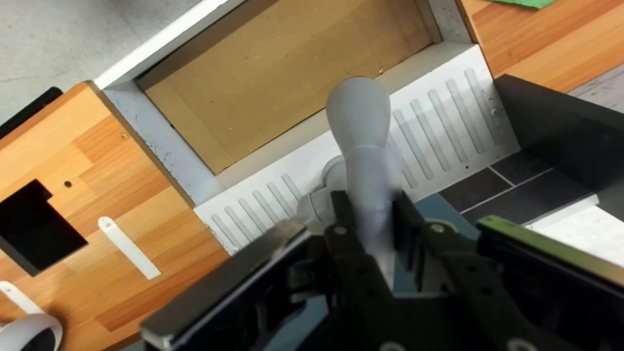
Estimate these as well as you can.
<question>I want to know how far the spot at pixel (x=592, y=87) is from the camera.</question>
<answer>That's 12.9 inches.</answer>
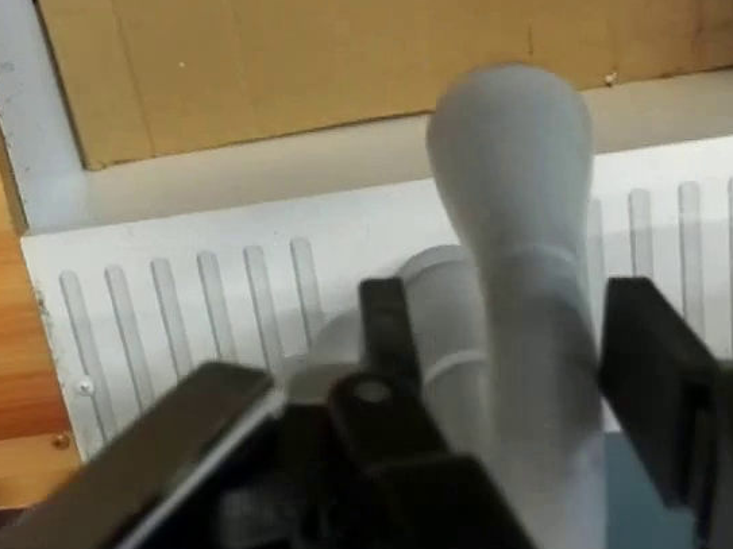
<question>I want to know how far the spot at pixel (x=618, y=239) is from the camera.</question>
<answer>That's 14.7 inches.</answer>
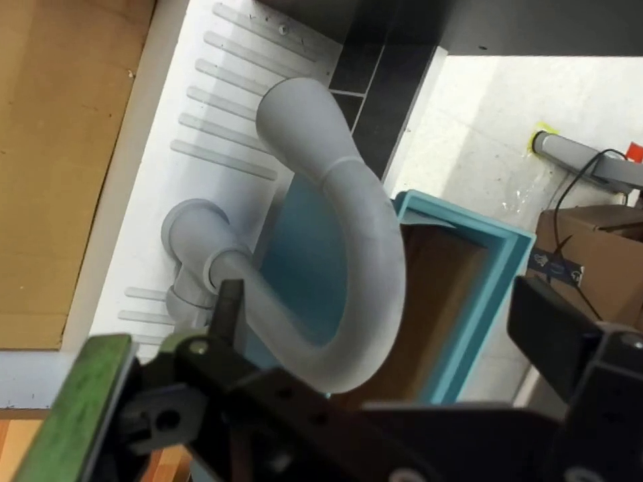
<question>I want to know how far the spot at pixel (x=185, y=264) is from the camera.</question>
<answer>That's 12.3 inches.</answer>
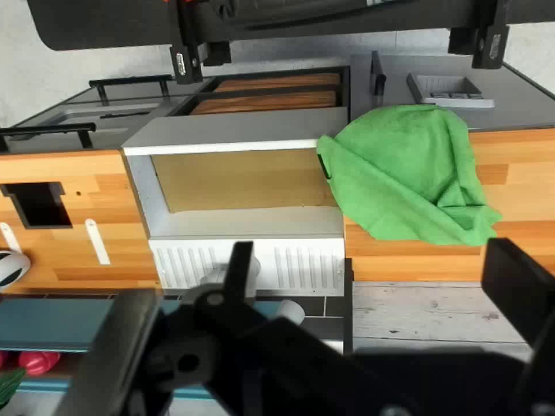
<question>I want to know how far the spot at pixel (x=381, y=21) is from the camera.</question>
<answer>That's 14.8 inches.</answer>
